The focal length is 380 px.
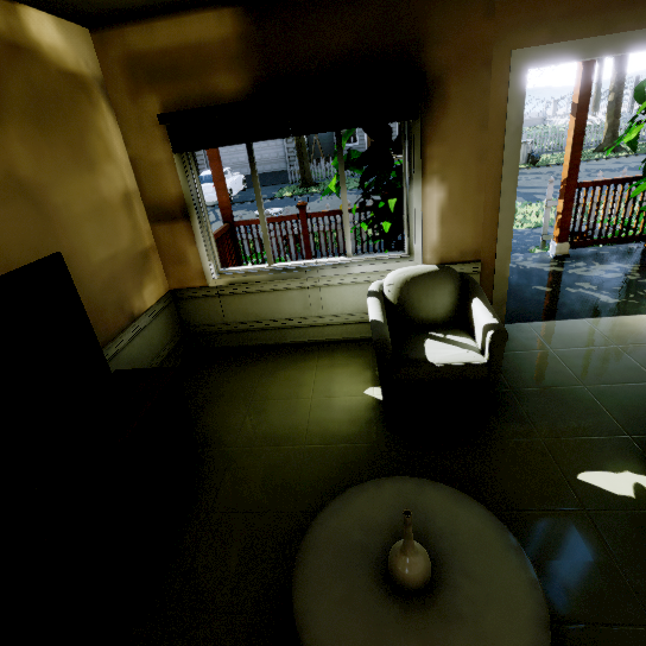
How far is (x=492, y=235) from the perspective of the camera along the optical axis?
324 cm

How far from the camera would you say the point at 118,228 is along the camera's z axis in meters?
2.94

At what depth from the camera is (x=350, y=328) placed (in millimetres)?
3721

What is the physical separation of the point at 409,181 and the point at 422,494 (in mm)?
2358

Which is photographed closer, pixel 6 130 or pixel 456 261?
pixel 6 130

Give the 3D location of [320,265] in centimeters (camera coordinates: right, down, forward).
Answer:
(-3, -53, 346)

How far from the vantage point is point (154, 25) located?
270 cm

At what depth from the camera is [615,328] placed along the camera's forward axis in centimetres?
343

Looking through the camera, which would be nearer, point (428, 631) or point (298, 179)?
point (428, 631)

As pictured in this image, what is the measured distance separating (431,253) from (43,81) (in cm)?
303

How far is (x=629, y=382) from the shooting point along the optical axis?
278 centimetres

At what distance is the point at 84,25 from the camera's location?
2652 millimetres

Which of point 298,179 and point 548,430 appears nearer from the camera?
point 548,430

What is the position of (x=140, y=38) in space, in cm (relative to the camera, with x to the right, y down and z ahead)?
(-136, -212, 274)

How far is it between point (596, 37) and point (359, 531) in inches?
135

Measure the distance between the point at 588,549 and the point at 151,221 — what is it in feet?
12.3

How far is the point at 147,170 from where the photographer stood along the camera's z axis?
317 cm

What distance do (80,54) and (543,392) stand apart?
4.12 meters

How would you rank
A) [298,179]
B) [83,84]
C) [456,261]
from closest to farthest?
[83,84] → [456,261] → [298,179]

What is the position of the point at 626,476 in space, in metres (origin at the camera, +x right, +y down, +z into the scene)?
(1.65, 0.83, 2.13)

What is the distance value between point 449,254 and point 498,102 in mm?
1179

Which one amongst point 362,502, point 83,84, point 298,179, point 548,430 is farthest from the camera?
point 298,179

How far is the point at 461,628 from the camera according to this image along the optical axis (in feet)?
4.24
